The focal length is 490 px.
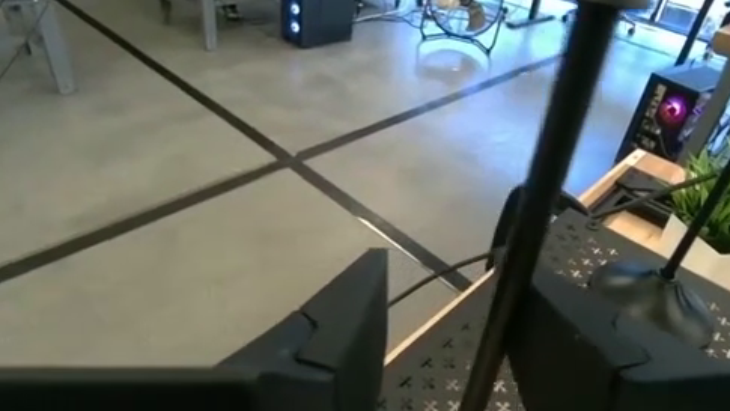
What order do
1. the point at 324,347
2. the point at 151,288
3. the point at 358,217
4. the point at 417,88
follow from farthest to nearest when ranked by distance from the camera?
the point at 417,88
the point at 358,217
the point at 151,288
the point at 324,347

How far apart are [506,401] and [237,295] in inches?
54.28

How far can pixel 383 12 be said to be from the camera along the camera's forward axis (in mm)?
4159

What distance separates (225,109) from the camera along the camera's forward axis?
2.506 m

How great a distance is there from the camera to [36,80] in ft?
8.469

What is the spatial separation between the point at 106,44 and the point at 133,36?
212 millimetres

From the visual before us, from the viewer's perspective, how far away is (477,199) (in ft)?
6.633

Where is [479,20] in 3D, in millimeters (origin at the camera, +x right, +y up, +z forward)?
(939, 1519, 3888)

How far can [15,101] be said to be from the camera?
2391mm

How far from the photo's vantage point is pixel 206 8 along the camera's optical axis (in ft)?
9.936

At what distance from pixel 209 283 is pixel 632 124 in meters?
2.214

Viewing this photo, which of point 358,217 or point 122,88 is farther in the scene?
point 122,88

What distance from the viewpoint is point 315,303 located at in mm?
78

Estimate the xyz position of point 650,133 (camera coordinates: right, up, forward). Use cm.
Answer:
(147.2, 37.1, 238.8)

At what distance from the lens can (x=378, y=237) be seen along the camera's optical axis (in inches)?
70.37

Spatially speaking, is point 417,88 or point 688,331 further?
point 417,88

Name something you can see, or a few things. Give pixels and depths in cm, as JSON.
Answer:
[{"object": "stem", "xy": [527, 267], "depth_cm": 8.5}]

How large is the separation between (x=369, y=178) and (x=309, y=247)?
1.629 ft
